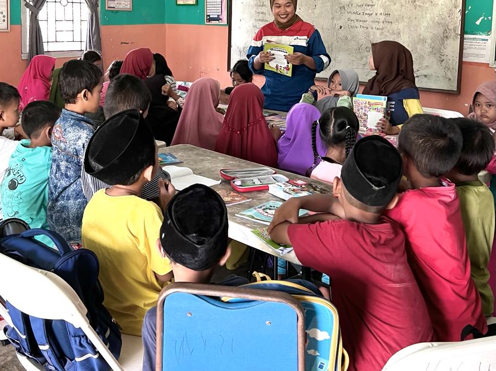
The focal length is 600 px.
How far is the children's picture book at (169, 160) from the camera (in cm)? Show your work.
Edge pixels: (159, 162), (183, 162)
True size ≈ 11.9 cm
Size in the image = 183 - 159 = 24 px
Distance from the camera = focal length * true size / size in the image = 600 * 11.9 / 24 = 297.5 cm
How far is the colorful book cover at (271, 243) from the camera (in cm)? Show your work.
Edge pixels: (255, 229), (289, 253)
True size ≈ 13.6 cm
Size in the image = sqrt((289 - 255)^2 + (253 - 229)^2) = 42 px
Distance from the camera = focal length * true size / size in the image = 600 * 13.6 / 42 = 194.3 cm
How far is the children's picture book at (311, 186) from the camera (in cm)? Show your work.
Edge pixels: (286, 182), (331, 188)
True size ≈ 19.3 cm
Size in the image = sqrt((331 - 286)^2 + (188 - 182)^2) = 45 px
Distance from the camera = focal length * true size / size in the image = 600 * 19.3 / 45 = 257.3 cm
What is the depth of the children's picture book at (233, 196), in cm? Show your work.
Edge pixels: (216, 191), (250, 199)
True size ≈ 14.5 cm
Size in the image = sqrt((250 - 216)^2 + (199 - 191)^2) = 35 px
Distance from the camera = focal length * true size / size in the image = 600 * 14.5 / 35 = 248.6 cm
